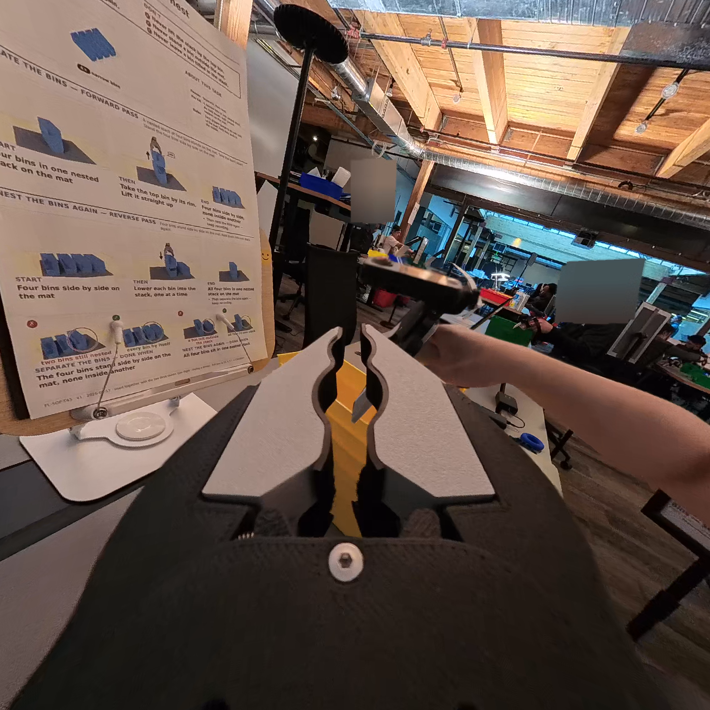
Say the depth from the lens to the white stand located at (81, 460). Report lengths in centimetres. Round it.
38 cm
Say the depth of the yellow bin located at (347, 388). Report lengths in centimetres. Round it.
48 cm
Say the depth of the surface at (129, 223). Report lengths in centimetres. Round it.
31 cm
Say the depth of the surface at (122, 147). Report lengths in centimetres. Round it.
30 cm
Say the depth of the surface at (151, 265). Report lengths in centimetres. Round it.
33 cm
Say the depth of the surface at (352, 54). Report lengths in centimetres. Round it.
424 cm
